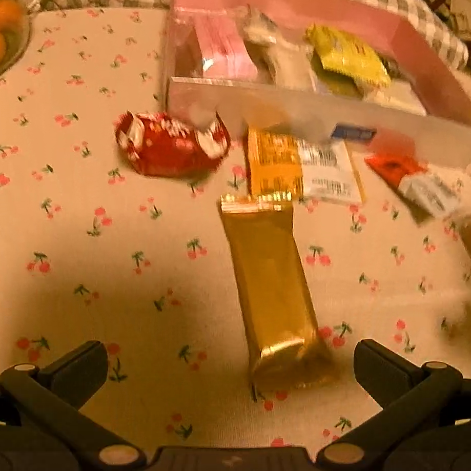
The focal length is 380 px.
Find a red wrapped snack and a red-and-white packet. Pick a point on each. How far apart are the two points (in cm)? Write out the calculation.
Red wrapped snack: at (172, 149), depth ≈ 20.1 cm
Red-and-white packet: at (412, 183), depth ≈ 23.2 cm
Gap across the image ≈ 15.4 cm
Depth gap = 23.2 - 20.1 = 3.1 cm
Distance = √(gap across the image² + depth gap²) = √(15.4² + 3.1²) = 15.7 cm
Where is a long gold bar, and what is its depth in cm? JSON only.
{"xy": [275, 295], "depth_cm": 18.5}
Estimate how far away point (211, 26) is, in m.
0.267
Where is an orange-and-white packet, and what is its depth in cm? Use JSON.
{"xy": [300, 167], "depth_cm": 22.5}
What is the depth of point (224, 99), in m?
0.213
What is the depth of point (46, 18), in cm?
29.4
